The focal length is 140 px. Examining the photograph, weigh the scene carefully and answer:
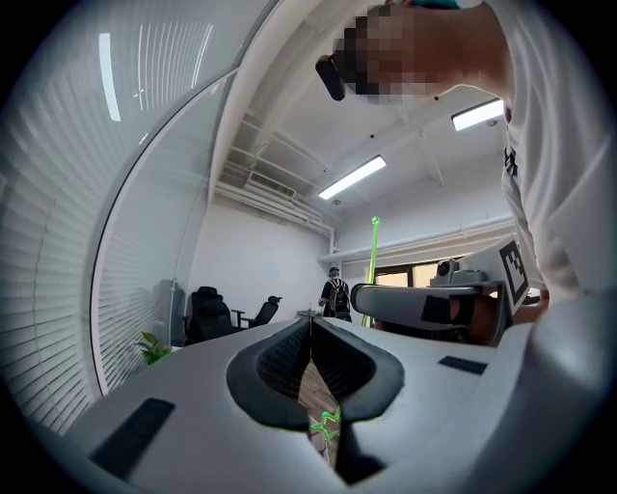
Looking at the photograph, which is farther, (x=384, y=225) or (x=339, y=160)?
(x=384, y=225)

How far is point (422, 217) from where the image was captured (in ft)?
7.411

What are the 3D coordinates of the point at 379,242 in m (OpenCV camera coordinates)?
(1.423, -0.113, 2.854)

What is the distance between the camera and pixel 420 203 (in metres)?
2.316

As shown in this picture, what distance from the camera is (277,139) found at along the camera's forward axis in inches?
67.91

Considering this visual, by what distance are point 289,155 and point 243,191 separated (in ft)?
3.318

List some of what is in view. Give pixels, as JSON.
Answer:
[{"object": "standing person", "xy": [335, 292]}]

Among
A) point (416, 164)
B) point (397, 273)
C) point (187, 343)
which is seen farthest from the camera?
point (397, 273)

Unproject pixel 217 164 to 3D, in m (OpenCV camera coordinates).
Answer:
(-1.180, -1.058, 1.503)

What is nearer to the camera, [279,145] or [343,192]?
[279,145]

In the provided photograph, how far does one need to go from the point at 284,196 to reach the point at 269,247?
3.564ft

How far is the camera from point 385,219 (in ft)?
9.353

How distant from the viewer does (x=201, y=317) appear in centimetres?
123.9

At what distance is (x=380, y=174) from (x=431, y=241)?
4.849 ft

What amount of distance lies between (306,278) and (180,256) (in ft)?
8.582

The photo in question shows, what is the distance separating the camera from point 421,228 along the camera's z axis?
2249 mm

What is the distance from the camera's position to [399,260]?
2.699 metres

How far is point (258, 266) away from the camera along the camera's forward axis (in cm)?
272.6
